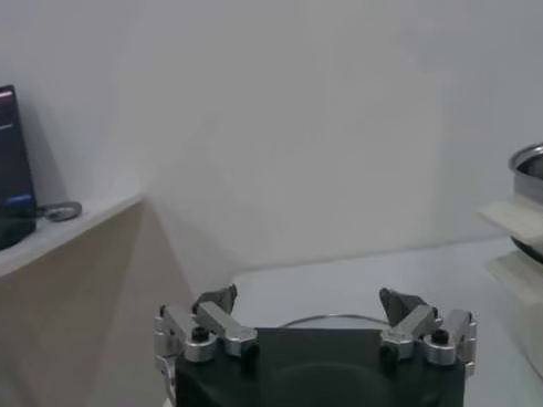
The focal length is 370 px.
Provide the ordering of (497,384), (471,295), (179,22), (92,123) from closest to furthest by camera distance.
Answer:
(497,384) < (471,295) < (179,22) < (92,123)

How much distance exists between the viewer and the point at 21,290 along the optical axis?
0.93m

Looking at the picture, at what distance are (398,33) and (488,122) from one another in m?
0.22

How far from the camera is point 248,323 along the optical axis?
577 millimetres

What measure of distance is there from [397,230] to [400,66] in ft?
0.98

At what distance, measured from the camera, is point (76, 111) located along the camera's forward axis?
2.512 feet

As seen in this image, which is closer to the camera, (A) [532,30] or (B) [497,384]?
(B) [497,384]

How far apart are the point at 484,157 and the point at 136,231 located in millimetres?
716

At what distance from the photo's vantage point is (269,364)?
140 millimetres

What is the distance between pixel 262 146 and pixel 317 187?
13.2 cm

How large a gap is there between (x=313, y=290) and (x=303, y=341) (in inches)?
19.25

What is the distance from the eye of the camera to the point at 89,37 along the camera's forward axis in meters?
0.72

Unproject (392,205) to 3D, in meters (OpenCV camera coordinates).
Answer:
(0.231, 0.003, 0.681)

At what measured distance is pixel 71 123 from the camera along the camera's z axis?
0.78 meters

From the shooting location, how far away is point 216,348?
0.495 ft

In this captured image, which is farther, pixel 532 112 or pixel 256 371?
pixel 532 112

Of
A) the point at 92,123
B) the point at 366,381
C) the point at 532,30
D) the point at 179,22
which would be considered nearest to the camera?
the point at 366,381

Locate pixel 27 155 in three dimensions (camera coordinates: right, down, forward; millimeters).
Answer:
(-497, -98, 771)

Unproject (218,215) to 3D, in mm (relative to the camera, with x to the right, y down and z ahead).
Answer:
(-108, 24, 762)

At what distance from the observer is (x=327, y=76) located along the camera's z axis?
0.65m

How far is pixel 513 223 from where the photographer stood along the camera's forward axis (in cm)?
27.9

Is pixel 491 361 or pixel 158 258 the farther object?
pixel 158 258

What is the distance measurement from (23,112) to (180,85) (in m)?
0.36
